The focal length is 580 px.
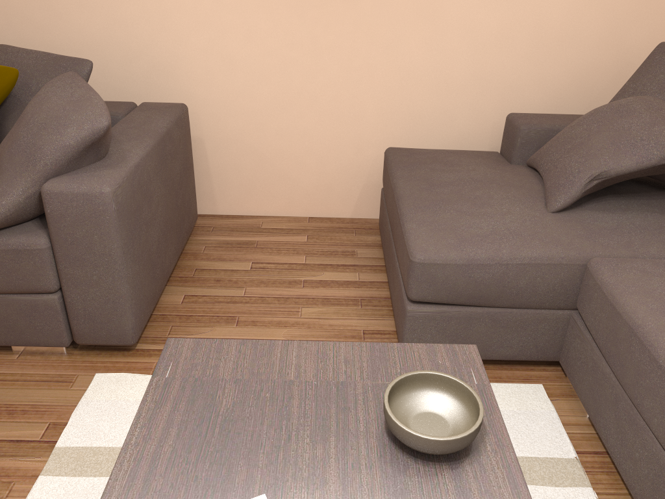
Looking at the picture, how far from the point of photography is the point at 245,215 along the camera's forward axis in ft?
12.0

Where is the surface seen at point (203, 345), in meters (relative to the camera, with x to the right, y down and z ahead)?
(-0.35, 0.26, 1.56)

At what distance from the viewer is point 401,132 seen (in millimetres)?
3409

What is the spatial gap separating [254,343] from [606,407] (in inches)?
48.3

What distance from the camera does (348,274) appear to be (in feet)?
9.96

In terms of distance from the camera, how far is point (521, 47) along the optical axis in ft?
10.4

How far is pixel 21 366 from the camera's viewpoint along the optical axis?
2315 mm

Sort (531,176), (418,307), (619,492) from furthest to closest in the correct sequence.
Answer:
(531,176) > (418,307) > (619,492)

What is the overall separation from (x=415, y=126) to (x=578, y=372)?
5.79 ft

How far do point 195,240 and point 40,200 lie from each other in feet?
4.07

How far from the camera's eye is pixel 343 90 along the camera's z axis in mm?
3293

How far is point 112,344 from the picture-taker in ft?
7.67

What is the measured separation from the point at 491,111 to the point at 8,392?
2792 mm

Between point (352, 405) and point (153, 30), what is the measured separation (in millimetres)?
2573

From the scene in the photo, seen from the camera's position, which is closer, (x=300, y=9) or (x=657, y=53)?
(x=657, y=53)

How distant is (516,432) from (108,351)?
1.65 m

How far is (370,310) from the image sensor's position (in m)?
2.74

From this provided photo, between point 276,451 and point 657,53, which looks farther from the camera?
point 657,53

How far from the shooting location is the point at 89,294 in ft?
7.30

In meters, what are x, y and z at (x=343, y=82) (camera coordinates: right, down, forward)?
(0.06, -0.95, 3.27)

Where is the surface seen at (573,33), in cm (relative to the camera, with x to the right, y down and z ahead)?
(132, -118, 315)

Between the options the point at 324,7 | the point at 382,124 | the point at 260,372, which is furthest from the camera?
the point at 382,124
